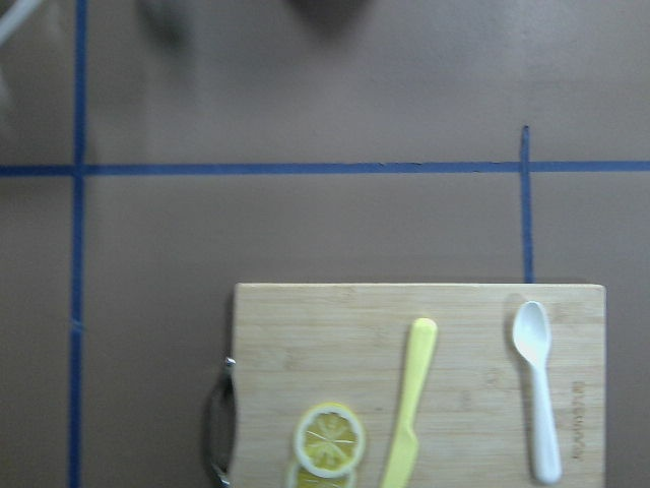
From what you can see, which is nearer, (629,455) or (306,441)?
(306,441)

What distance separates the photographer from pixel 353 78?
432 millimetres

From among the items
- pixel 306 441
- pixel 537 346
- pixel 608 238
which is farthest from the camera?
pixel 608 238

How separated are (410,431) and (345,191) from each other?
0.707ft

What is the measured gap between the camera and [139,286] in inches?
15.99

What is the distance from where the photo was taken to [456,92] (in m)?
0.439

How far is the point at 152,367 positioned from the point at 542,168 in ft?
1.297

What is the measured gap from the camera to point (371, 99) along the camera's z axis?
432 millimetres

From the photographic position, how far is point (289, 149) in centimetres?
42.3

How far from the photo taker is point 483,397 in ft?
1.359

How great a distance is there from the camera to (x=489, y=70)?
0.443m

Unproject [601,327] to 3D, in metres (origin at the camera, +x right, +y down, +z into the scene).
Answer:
(0.250, 0.073, 0.427)

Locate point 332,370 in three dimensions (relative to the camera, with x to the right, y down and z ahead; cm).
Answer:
(0.6, 10.5, 40.2)

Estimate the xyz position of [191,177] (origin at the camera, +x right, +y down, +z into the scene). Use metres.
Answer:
(-0.117, -0.061, 0.415)

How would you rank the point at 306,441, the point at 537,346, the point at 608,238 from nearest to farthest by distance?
the point at 306,441
the point at 537,346
the point at 608,238

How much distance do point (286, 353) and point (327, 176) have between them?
15.9cm

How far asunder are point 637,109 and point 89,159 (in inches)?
20.06

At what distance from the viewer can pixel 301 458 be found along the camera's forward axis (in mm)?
384

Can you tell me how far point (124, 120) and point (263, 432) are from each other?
29.3 cm

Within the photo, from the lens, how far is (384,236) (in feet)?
1.402

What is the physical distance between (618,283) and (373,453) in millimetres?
278

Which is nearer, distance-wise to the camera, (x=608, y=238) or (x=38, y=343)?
(x=38, y=343)
